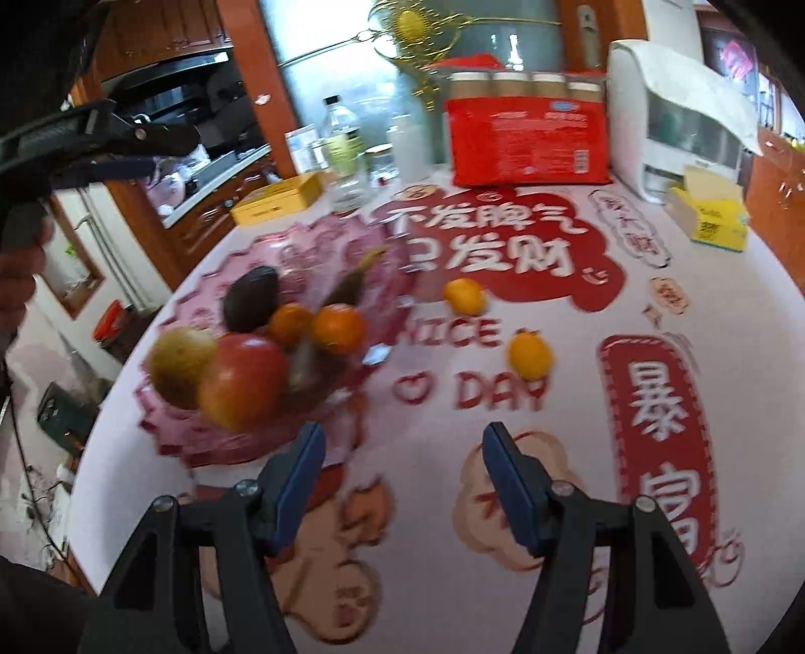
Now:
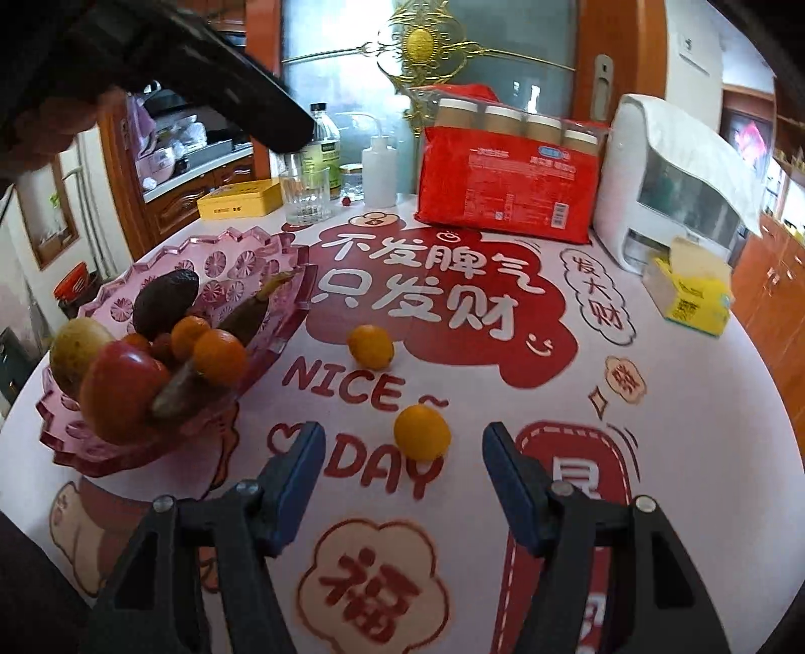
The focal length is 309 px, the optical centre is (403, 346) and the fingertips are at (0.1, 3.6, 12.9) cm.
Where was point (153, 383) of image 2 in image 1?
[282, 365]
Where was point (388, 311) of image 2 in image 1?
[461, 268]
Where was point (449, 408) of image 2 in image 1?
[541, 335]
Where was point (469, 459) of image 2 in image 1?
[567, 372]
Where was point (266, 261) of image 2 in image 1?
[341, 244]
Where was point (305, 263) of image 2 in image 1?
[393, 235]
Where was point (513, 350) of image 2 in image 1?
[575, 283]
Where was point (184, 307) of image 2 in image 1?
[271, 300]
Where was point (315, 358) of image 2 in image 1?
[415, 317]
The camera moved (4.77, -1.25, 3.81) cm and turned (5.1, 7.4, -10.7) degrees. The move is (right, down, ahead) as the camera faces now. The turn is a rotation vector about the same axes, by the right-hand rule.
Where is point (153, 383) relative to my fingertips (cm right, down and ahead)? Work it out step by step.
Same point in image 1: (282, 365)
Lens distortion: too large to triangulate
Depth by eye ~ 14.4 cm
Right of the camera ~ -15.6 cm
Down from the camera ~ 2.3 cm
Offset = (right, down, depth) - fingertips = (-15.6, 2.3, 14.4) - (0.1, 3.6, 12.9) = (-15.7, -1.3, 1.5) cm
If I closed now, would that point be between the fingertips? no
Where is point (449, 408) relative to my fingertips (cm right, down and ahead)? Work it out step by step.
Same point in image 1: (541, 335)
Lens distortion: too large to triangulate
Depth by eye ~ 21.3 cm
Right of the camera = (x - centre x) * depth / focal length = (449 - 403) * 21.3 / 309 = 3.2 cm
Down from the camera = (y - centre y) * depth / focal length = (408 - 346) * 21.3 / 309 = 4.3 cm
Offset = (right, down, depth) - fingertips = (3.2, 4.3, 21.3) - (0.1, 3.6, 12.9) = (3.1, 0.7, 8.4) cm
If I closed now, would that point be between the fingertips? no
